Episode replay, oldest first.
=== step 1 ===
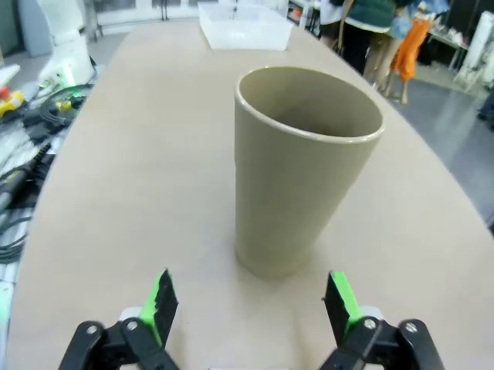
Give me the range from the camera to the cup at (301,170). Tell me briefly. 5.3 inches from the camera.
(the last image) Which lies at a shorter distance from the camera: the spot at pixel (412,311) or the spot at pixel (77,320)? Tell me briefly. The spot at pixel (77,320).
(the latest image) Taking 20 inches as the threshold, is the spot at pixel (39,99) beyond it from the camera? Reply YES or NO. YES
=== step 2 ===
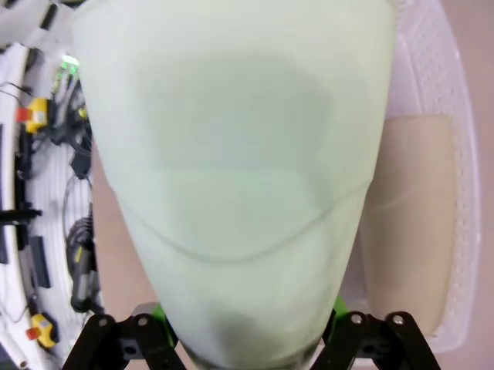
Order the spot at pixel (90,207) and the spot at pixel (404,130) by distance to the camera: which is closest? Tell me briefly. The spot at pixel (404,130) is the nearer one.
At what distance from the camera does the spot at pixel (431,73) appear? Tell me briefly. 8.1 inches, roughly.
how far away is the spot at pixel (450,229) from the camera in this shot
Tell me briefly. It's about 5.8 inches away.
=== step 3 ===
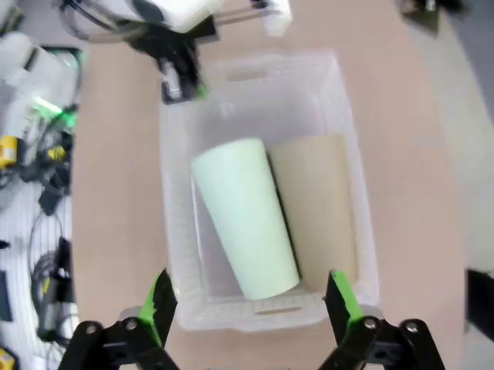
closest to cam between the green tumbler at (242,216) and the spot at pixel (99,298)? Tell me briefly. The green tumbler at (242,216) is closer to the camera.
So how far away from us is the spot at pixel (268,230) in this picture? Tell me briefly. It's roughly 10.4 inches from the lens.
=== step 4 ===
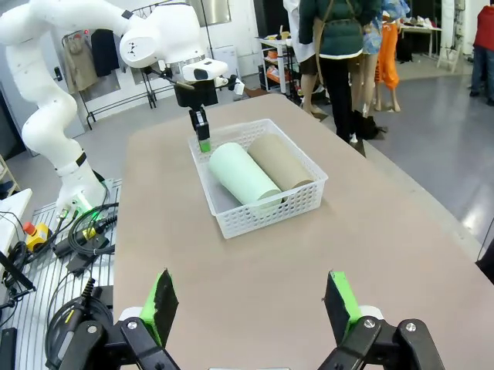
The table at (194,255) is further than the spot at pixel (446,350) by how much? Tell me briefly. Close to 8.1 inches.
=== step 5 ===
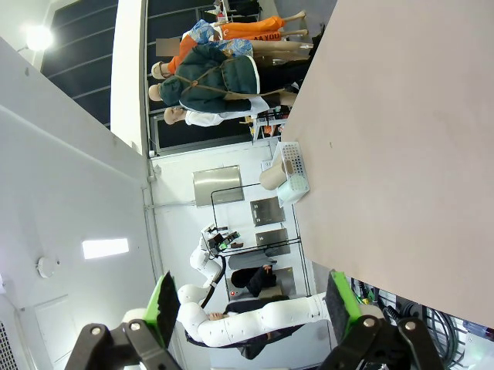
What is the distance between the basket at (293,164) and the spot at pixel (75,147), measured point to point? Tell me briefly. I'd say 81.5 inches.
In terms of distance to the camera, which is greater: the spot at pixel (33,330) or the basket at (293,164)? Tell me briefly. Farther: the spot at pixel (33,330)
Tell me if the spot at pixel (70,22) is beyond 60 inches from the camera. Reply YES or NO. YES
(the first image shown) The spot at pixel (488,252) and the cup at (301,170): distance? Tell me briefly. I get 13.5 inches.
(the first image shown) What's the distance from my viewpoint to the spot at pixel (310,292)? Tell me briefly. About 9.1 inches from the camera.
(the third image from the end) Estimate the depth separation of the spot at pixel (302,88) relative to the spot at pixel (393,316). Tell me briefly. My estimate is 2.2 inches.
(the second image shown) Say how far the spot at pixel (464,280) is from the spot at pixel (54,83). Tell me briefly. 30.2 inches or so.
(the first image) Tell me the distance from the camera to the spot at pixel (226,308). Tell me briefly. Looks like 8.5 inches.
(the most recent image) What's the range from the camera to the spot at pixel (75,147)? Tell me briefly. Looks like 82.6 inches.
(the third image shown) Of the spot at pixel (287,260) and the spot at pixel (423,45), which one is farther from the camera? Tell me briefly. The spot at pixel (423,45) is more distant.
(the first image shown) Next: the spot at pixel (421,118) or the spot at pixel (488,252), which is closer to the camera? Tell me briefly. The nearer one is the spot at pixel (488,252).
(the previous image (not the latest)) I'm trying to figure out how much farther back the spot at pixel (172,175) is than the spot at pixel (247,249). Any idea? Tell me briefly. 8.2 inches farther.
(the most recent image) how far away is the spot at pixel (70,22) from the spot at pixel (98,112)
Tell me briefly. Approximately 79.4 inches.
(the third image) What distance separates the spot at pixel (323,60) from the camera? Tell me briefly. It's 11.6 inches away.
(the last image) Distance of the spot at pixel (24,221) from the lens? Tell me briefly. 55.3 inches from the camera.
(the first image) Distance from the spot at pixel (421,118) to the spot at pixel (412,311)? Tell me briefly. About 106.3 inches.
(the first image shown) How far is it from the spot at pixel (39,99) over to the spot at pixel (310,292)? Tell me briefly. ~32.5 inches
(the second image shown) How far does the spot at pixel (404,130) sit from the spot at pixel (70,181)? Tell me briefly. ~26.0 inches
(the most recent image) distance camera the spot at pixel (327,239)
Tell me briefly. 33.6 inches or so.
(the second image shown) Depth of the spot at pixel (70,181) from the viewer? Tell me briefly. The spot at pixel (70,181) sits about 22.1 inches away.
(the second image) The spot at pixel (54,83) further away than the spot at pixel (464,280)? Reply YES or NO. YES
